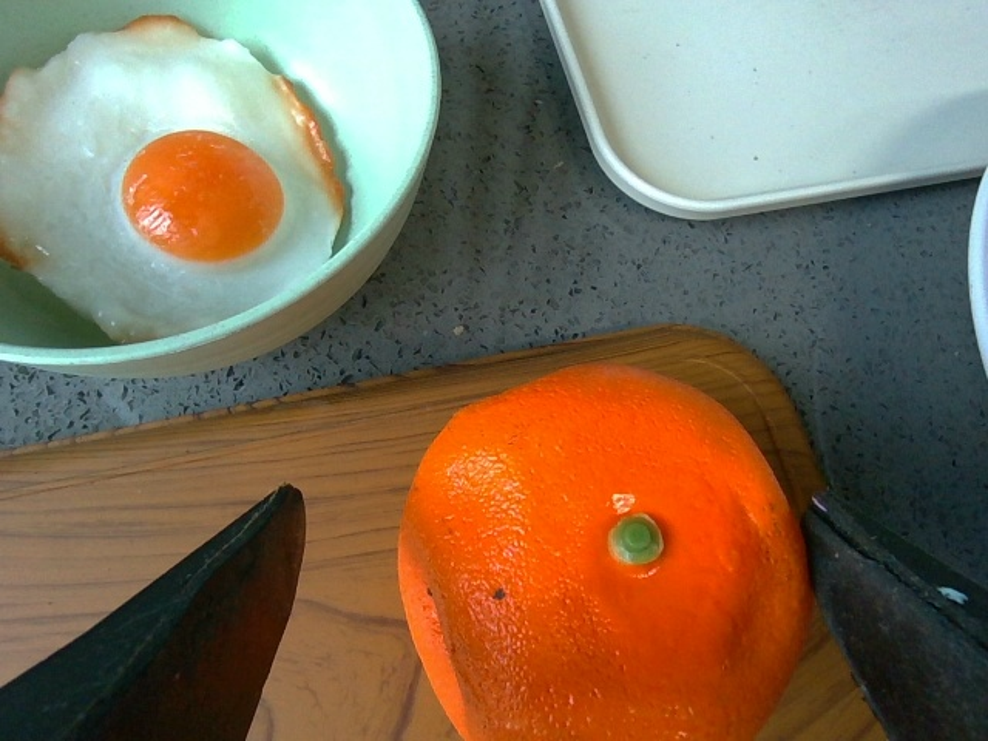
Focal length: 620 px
What lateral offset do the fingertips have to make up to be aligned with the orange? (Unit: millimetres) Tell me briefly.
7 millimetres right.
How far away from the viewer does the orange sit? (Unit: millimetres) Tell me briefly.
85 millimetres, roughly.
